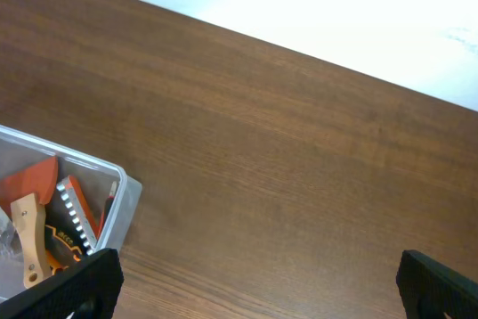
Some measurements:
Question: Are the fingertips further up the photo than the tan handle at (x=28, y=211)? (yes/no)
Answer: No

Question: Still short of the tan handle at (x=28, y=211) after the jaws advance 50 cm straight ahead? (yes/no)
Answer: No

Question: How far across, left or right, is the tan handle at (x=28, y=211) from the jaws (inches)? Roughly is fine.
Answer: Left 12 in

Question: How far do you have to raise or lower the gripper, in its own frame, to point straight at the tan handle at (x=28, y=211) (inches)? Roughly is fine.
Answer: Down 6 in

